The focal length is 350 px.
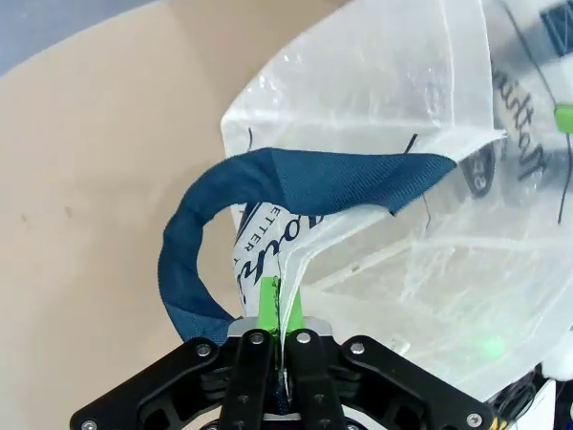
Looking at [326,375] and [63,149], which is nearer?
[326,375]

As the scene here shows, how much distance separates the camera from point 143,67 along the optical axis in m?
0.35

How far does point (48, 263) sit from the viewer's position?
12.13 inches

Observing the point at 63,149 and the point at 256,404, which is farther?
the point at 63,149

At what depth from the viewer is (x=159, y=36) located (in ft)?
1.19

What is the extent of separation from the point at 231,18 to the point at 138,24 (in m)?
0.12

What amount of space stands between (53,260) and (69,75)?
0.21m

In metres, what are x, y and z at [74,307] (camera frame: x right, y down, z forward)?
(-0.228, 0.098, 0.315)

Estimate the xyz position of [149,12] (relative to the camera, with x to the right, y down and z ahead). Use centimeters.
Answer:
(-16.9, -25.3, 35.8)

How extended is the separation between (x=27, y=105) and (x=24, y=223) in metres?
0.14

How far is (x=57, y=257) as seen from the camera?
0.31 metres

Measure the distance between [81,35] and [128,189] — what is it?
0.673 feet

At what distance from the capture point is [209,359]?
98 mm

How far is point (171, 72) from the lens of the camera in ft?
1.20

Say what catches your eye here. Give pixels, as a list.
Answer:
- shopping bag [392, 100]

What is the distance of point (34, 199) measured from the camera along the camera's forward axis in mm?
306

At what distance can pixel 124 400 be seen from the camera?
77 mm

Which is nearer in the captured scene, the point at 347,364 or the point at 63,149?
the point at 347,364
